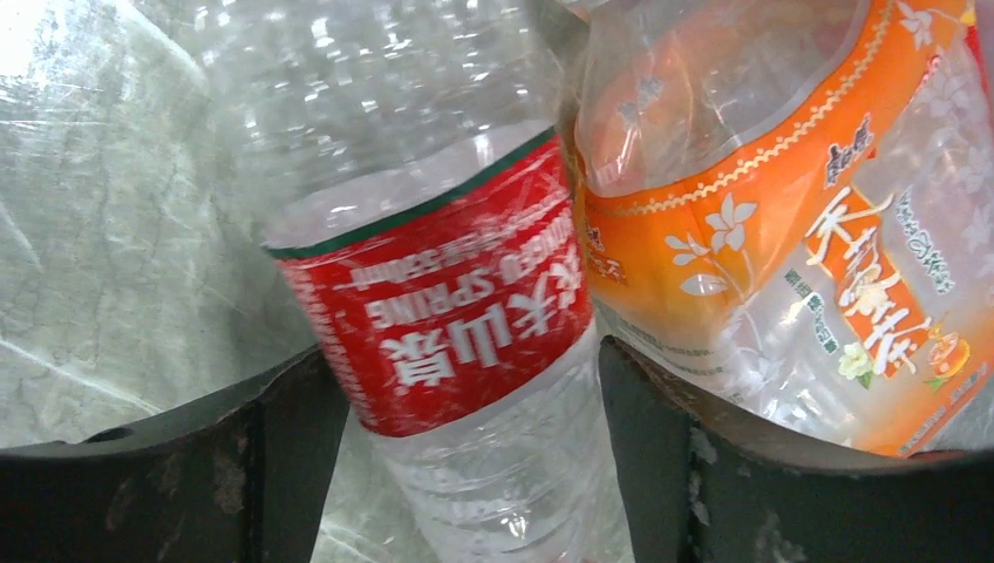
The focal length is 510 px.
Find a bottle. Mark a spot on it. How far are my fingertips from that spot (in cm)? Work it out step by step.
Where the fingertips would meet: pixel (474, 344), depth ≈ 14.9 cm
Bottle: pixel (381, 90), depth ≈ 11.1 cm
Forward = object depth − fingertip depth = 11.1 − 14.9 = -3.8 cm
Right of the fingertips ≈ -1.9 cm
Down from the fingertips ≈ -6.0 cm
Total distance = √(forward² + right² + down²) = √((-3.8)² + (-1.9)² + (-6.0)²) = 7.4 cm
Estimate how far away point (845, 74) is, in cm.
9.8
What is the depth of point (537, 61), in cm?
14.5
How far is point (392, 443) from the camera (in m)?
0.112
